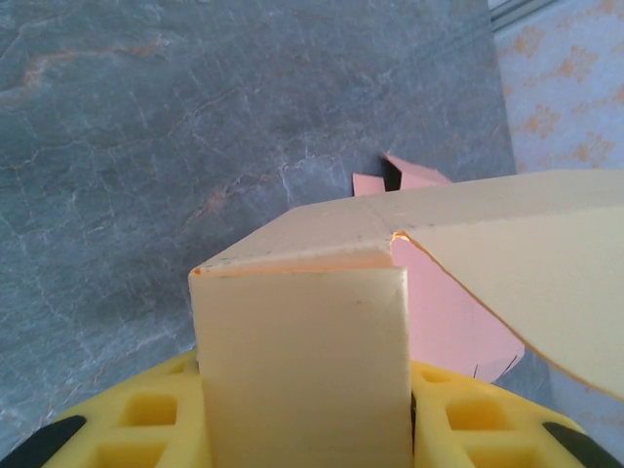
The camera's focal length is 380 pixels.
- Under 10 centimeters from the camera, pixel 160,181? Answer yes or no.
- No.
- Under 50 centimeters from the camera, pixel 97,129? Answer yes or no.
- Yes.
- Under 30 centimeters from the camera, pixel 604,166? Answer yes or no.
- No.
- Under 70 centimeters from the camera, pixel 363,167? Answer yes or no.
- Yes.
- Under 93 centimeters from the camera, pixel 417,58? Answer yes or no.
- Yes.
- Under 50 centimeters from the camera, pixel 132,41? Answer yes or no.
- Yes.
